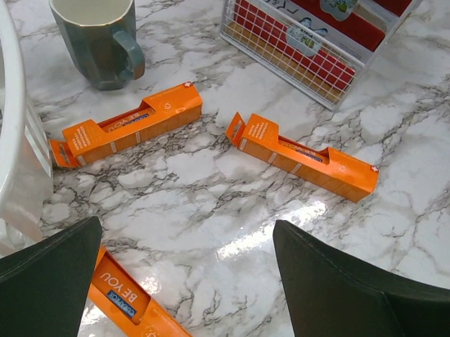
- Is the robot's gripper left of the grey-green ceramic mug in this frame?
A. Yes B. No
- B
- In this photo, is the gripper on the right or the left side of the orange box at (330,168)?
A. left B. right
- A
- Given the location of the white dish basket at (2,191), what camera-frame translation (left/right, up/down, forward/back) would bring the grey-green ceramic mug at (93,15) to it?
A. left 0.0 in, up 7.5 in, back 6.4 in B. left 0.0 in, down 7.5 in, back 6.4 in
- B
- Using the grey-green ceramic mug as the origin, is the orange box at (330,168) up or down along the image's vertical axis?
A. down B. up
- A
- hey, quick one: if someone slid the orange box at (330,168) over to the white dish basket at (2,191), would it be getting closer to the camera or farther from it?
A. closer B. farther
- A
